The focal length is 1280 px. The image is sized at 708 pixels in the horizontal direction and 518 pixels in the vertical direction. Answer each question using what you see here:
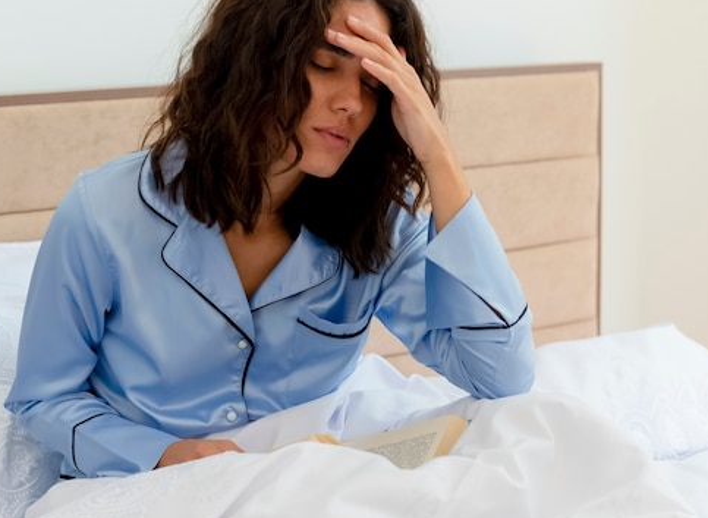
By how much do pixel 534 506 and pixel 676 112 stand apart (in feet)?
7.31

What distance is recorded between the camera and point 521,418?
153 centimetres

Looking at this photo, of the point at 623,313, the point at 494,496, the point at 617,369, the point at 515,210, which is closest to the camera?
the point at 494,496

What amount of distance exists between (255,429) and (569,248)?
1.39 m

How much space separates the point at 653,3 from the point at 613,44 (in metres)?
0.17

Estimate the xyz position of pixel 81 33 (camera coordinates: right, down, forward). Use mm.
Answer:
(-526, -435, 2468)

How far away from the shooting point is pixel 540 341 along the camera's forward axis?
9.83ft

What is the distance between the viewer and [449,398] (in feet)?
7.20

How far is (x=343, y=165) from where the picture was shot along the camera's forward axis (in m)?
1.84

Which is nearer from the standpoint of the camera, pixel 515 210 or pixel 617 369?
pixel 617 369

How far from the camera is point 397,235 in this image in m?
1.91

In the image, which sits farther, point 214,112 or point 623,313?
point 623,313

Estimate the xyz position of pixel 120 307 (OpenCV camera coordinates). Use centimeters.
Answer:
(-32, 7, 175)

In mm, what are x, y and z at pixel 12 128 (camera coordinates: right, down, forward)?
(-608, -232, 2279)

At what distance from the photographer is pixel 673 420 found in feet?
7.17

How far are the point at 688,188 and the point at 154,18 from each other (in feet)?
5.35

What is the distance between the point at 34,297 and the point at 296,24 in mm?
500

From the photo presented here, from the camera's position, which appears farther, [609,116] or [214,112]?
[609,116]

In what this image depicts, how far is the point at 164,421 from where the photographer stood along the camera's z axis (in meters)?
1.78

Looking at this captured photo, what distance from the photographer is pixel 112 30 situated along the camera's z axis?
2.50 metres

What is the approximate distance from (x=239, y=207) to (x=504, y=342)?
410 mm

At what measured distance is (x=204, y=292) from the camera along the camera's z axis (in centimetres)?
176

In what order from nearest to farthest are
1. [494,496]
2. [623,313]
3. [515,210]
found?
[494,496] < [515,210] < [623,313]
